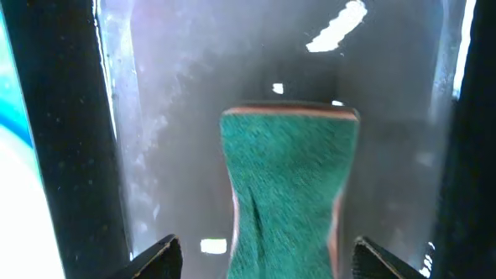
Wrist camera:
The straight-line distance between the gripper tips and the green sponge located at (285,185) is 28 mm.
